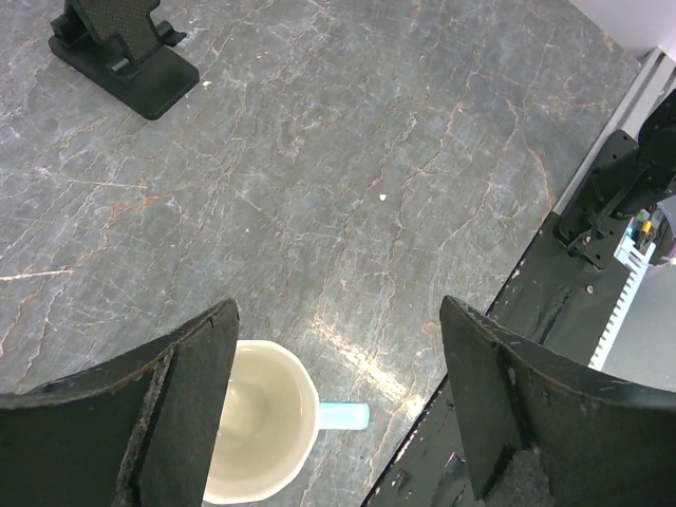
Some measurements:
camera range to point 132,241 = 33.6 cm
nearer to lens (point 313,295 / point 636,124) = point 313,295
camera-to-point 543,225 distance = 45.5 cm
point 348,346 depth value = 35.6 cm
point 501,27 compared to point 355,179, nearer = point 355,179
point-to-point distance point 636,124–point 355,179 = 41.6 cm
